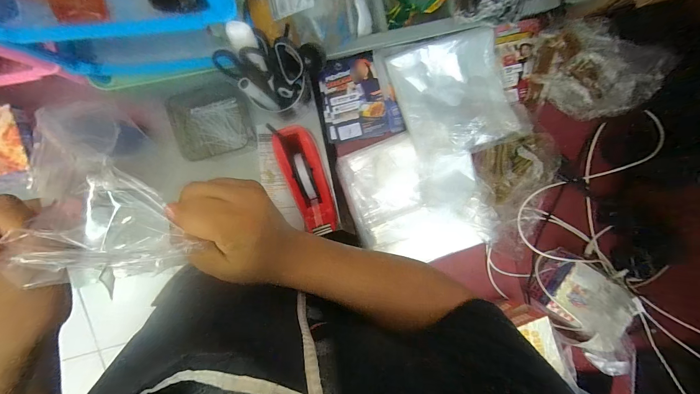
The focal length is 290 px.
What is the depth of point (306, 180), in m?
0.496
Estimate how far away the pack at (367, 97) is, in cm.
54.9
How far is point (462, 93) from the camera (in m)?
0.515
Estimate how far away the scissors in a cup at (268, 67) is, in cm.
45.8
